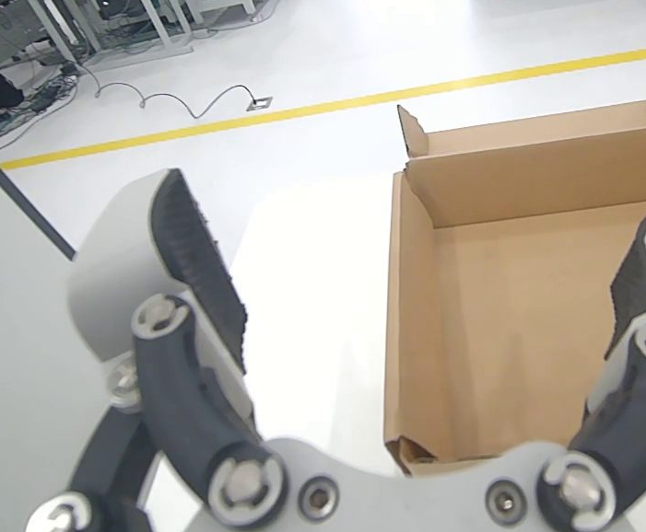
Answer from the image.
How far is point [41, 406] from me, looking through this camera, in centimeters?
roughly 53.6 centimeters
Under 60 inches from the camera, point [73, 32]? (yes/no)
no
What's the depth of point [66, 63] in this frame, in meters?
roughly 3.686 meters
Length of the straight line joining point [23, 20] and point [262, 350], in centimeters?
roughly 430.1 centimeters
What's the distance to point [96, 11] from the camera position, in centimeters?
roughly 376.0 centimeters
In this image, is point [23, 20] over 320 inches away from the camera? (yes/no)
no
